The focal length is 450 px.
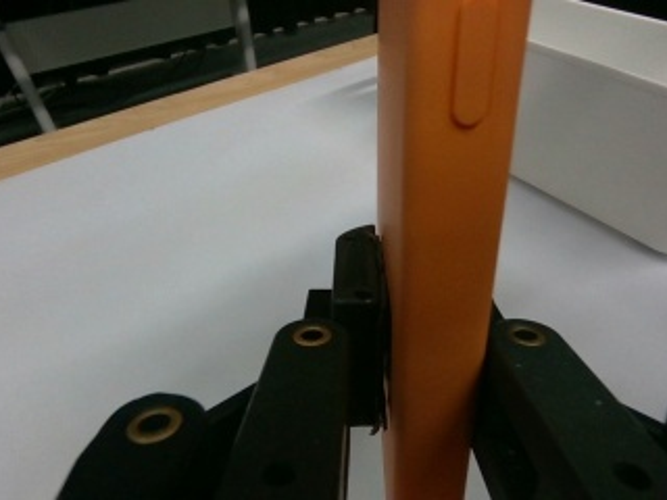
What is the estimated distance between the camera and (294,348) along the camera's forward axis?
0.239 feet

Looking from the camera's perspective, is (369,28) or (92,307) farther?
(369,28)

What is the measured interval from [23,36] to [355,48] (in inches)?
52.09

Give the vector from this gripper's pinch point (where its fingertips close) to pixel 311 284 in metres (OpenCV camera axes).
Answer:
(-0.026, 0.012, 0.144)

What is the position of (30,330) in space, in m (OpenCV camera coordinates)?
(-0.158, 0.042, 0.240)

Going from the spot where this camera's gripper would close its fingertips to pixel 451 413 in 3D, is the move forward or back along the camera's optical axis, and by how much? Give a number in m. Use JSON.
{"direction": "back", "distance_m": 0.038}

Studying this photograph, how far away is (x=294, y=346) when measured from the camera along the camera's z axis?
0.240 ft

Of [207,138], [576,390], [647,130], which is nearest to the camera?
[576,390]

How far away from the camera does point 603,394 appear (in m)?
0.060

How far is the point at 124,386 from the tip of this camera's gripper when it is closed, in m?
0.161

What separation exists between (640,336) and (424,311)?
21.5 cm

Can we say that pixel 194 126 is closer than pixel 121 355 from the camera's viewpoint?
No

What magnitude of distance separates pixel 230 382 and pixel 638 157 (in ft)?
0.810

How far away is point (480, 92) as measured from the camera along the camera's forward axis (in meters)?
0.054

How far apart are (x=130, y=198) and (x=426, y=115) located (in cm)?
30.7

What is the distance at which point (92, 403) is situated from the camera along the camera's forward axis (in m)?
0.209

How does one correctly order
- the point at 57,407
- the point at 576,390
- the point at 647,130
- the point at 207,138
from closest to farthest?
the point at 576,390 → the point at 57,407 → the point at 647,130 → the point at 207,138

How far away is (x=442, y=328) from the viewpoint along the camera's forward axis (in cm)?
6.8

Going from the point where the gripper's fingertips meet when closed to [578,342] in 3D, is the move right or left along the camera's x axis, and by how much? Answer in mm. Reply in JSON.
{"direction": "right", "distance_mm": 109}

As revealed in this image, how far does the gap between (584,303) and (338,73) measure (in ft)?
1.081

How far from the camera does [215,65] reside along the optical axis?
6.754 feet

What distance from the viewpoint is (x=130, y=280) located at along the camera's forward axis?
0.264m

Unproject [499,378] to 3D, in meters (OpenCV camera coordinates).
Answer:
(0.025, 0.020, 0.068)

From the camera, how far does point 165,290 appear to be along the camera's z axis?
25.7 centimetres

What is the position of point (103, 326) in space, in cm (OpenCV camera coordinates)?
(-12.0, 4.0, 24.1)

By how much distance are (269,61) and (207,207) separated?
78.01 inches

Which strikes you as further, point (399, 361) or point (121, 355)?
point (121, 355)
